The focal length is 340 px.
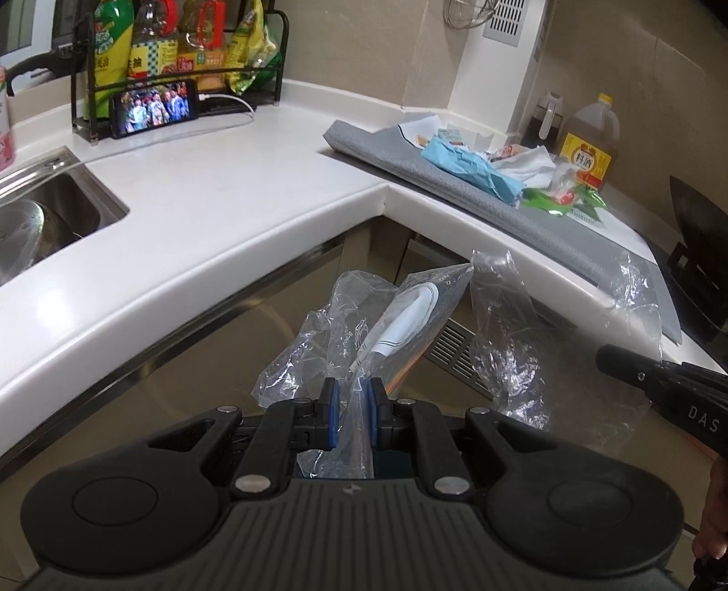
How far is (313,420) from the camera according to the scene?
0.10 meters

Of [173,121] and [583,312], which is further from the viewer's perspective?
[173,121]

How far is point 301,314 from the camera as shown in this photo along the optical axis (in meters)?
0.38

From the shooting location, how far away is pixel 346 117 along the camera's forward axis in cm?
57.8

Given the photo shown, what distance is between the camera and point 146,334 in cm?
18.5

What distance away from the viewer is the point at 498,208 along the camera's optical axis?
12.54 inches

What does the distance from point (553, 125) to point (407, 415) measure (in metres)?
0.79

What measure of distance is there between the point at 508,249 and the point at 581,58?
0.70 metres

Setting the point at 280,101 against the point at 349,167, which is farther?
the point at 280,101

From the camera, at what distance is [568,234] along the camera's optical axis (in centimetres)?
34.0

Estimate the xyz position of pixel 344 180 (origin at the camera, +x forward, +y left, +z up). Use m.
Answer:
(0.337, 0.010, 0.130)

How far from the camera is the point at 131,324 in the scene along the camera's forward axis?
0.17 m

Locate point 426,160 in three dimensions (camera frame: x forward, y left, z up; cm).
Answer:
(36.6, -8.5, 17.0)

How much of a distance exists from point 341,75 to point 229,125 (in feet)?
0.82

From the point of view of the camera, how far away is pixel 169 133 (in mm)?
407

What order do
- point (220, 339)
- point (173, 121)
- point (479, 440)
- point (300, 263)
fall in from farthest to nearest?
point (173, 121) > point (300, 263) > point (220, 339) > point (479, 440)

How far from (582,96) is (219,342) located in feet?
2.99

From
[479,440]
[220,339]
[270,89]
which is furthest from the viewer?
[270,89]

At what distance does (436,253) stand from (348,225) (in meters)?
0.11

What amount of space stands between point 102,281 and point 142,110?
0.41 m

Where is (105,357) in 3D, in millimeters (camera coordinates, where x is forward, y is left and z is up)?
(163, 151, -32)

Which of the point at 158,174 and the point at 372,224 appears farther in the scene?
the point at 372,224

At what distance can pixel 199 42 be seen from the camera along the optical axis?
418 millimetres
